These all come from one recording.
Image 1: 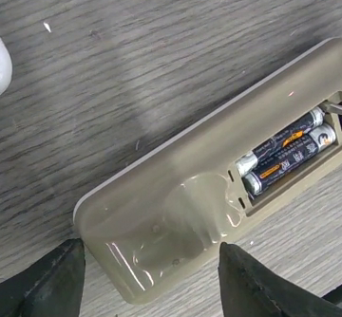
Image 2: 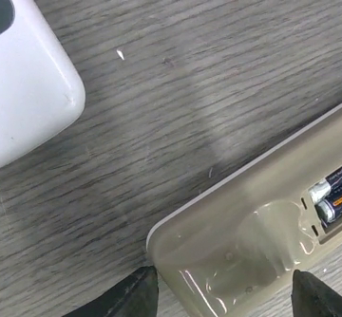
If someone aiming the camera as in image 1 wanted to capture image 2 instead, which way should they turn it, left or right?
left
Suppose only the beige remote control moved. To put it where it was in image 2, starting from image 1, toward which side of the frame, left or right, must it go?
right
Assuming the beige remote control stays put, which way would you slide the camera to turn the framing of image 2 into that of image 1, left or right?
right
